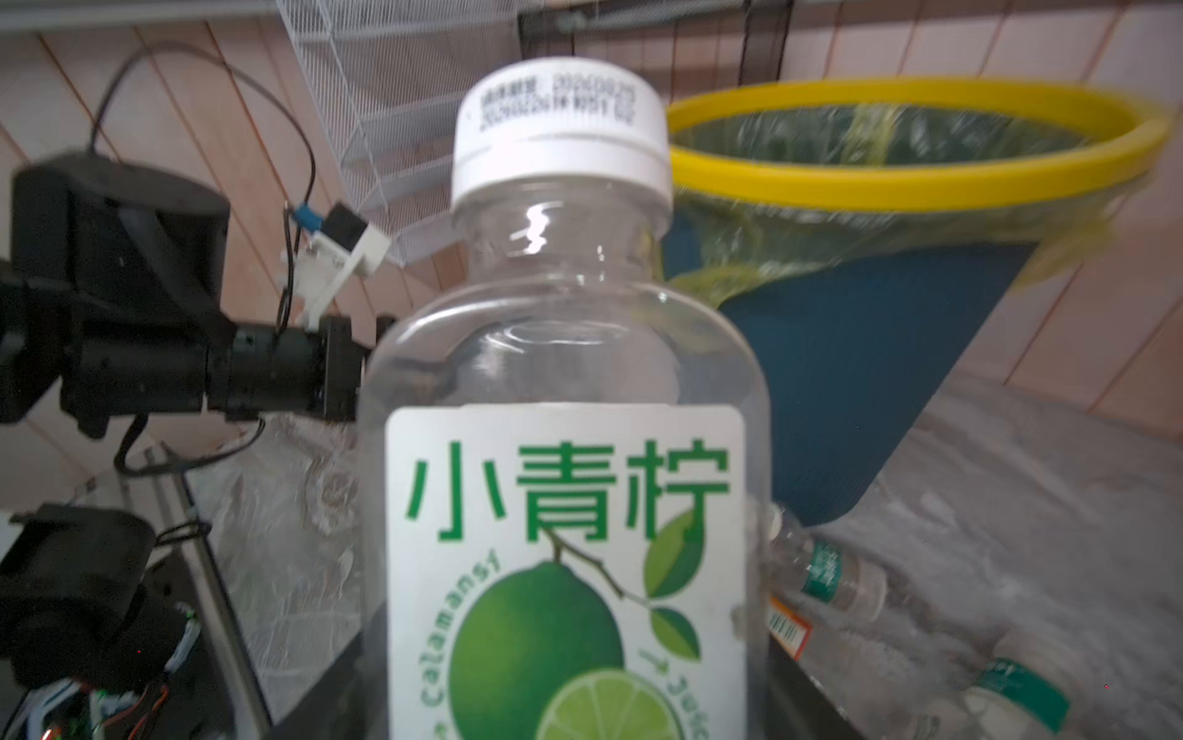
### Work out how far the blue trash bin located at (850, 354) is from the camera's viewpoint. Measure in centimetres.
25.0 centimeters.

